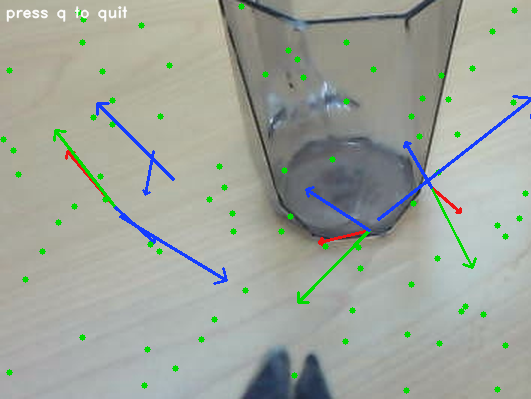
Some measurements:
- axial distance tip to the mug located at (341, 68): 11.8 cm
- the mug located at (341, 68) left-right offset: Right 0.2 cm
